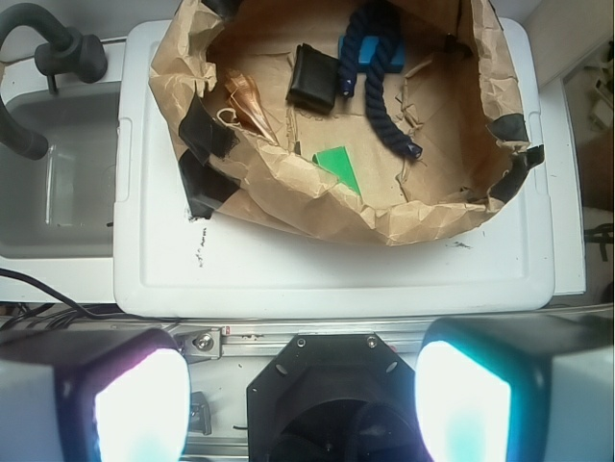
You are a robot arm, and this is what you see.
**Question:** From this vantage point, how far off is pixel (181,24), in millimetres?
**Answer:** I'd say 203 mm.

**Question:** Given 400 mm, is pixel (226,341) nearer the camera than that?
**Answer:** yes

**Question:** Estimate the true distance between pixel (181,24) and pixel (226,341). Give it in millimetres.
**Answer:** About 251 mm apart.

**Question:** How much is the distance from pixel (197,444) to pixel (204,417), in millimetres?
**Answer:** Roughly 30 mm in a straight line.

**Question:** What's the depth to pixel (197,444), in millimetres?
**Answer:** Maybe 278 mm.

